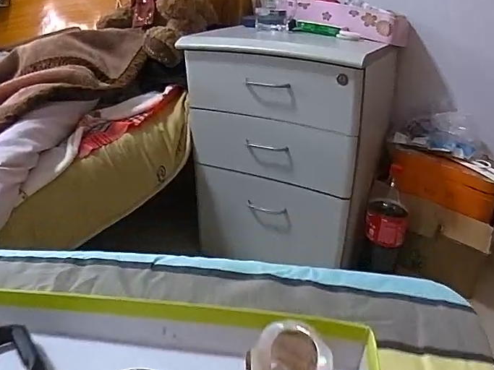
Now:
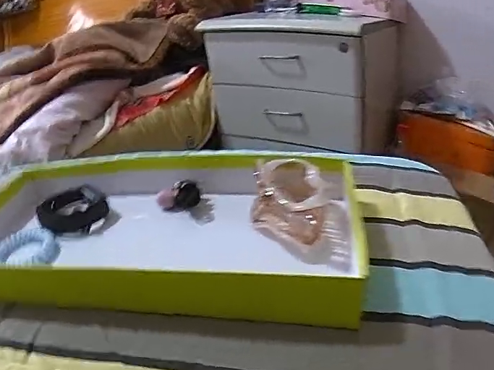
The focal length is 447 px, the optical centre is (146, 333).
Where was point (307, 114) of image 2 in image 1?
[294, 150]
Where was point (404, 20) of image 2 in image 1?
[405, 44]
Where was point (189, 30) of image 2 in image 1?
[168, 46]
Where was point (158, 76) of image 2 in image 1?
[129, 95]
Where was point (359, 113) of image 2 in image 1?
[352, 154]
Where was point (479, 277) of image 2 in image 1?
out of view
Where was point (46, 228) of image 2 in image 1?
out of view
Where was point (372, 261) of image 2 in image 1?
out of view
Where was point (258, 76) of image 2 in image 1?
[242, 103]
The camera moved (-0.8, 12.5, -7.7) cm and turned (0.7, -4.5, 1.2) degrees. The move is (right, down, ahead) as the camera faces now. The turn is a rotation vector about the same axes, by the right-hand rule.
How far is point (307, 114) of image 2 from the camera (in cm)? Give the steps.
In image 1: (294, 150)
Lens distortion: too large to triangulate
Depth ≈ 87.9 cm
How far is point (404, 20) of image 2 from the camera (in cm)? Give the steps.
In image 1: (405, 44)
Lens distortion: too large to triangulate
Depth ≈ 85.5 cm
